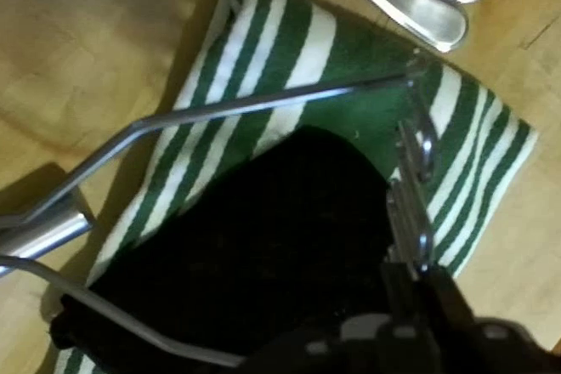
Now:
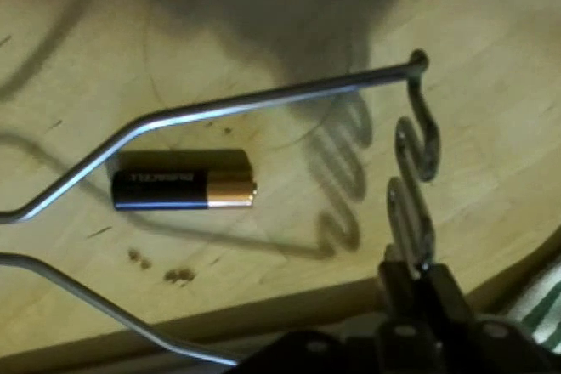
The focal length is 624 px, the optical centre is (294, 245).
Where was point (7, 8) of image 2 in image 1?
out of view
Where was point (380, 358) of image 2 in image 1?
on the gripper
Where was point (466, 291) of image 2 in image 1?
[119, 159]
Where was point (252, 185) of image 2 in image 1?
out of view
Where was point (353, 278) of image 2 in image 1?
[12, 179]
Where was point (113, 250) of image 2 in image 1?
out of view
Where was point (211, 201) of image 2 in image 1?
out of view
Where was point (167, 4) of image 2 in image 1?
out of view
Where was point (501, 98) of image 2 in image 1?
out of view
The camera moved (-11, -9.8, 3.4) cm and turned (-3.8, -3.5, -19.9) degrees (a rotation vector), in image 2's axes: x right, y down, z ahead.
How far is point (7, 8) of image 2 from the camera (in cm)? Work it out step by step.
Match in image 1: out of view, so can't triangulate
Depth by eye ≈ 19.6 cm
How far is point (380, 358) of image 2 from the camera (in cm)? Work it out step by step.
Match in image 1: it moves with the camera, so can't triangulate
Depth by eye ≈ 11.9 cm
